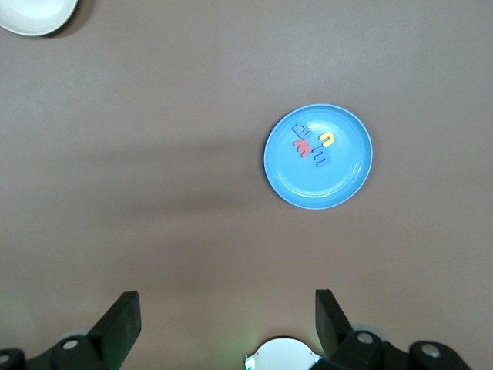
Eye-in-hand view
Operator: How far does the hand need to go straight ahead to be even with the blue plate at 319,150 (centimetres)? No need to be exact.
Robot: 40 cm from the fingertips.
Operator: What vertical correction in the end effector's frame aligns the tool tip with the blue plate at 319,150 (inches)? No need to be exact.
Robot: It's 3 in up in the gripper's frame.
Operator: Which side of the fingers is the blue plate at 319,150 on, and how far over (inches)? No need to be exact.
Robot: It's 6 in right.
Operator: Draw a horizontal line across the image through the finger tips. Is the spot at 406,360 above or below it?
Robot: The spot at 406,360 appears below the finger tips in the image.
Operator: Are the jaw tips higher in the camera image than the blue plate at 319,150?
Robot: No.
